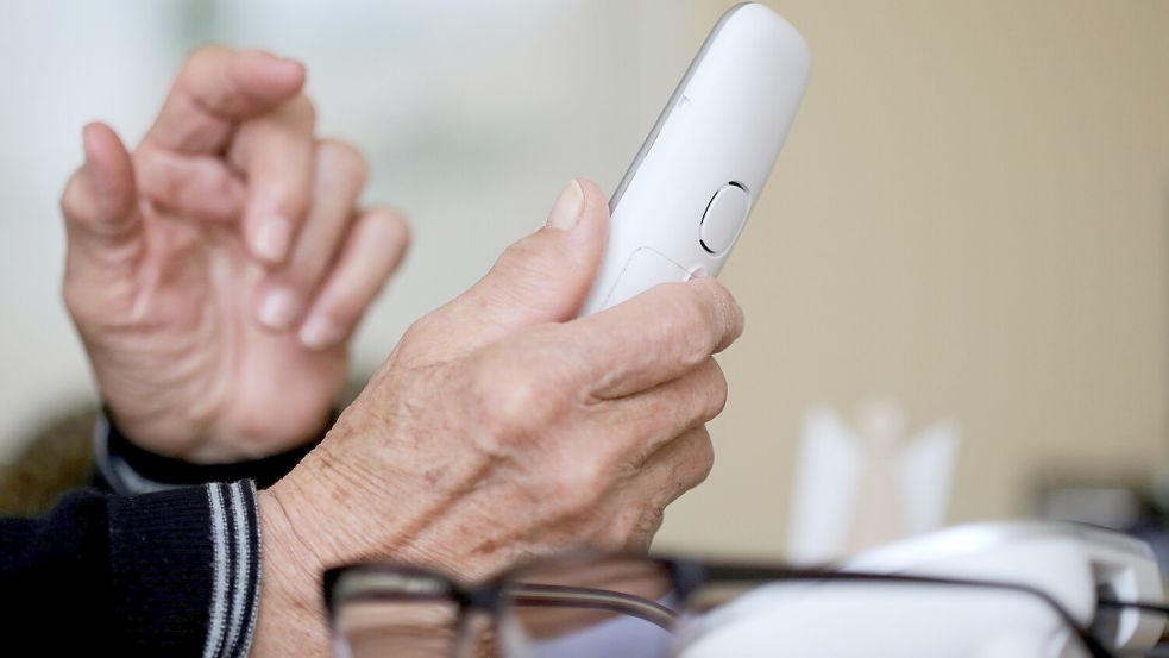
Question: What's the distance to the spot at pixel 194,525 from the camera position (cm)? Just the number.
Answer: 42.1

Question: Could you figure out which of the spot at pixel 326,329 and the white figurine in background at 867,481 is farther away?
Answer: white figurine in background at 867,481

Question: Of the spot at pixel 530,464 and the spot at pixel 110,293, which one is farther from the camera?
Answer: spot at pixel 110,293

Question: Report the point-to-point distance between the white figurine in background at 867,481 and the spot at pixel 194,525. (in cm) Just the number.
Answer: 56.2

